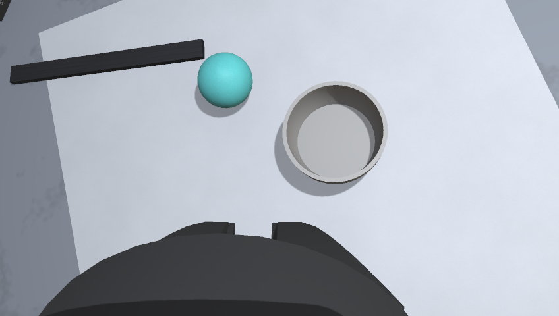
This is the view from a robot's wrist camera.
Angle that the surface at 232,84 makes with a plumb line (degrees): 46
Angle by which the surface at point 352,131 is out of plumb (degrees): 90
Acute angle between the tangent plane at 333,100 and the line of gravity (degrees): 13
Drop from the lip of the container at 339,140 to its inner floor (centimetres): 2.9
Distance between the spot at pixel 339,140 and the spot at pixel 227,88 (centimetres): 8.7
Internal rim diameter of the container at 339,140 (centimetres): 6.2
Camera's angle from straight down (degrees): 15
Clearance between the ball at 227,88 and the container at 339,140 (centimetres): 3.6
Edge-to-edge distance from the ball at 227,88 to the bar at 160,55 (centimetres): 2.0
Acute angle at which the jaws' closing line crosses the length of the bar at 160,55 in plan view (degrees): 4
